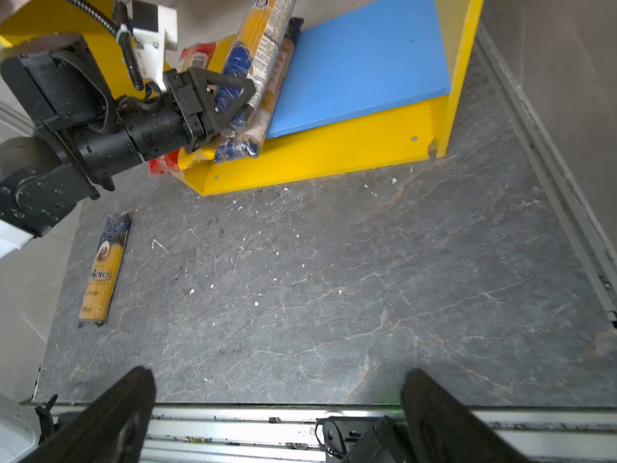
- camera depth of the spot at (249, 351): 45.3 cm
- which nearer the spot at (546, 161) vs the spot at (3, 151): The spot at (3, 151)
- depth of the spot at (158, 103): 26.3 cm
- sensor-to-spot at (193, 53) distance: 50.3 cm
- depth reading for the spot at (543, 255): 38.4 cm
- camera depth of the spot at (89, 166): 23.8 cm
